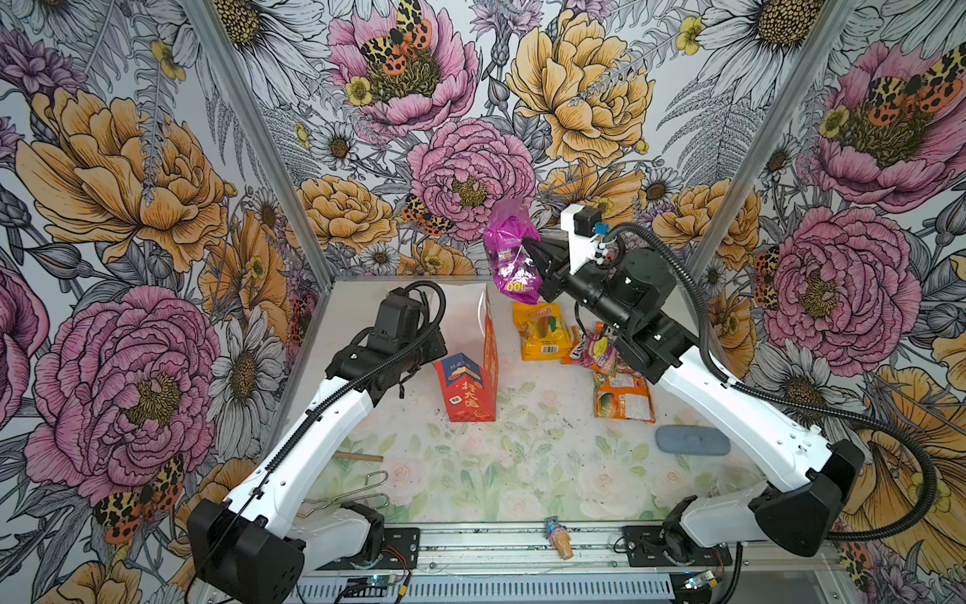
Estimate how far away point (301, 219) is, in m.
1.071
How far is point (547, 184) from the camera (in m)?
1.025
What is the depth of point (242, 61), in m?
0.801
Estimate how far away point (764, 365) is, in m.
0.956
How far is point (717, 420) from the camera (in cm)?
47.3
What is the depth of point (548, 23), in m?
0.766
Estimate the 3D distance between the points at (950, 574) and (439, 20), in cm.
126.3
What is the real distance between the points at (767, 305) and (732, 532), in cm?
61.2
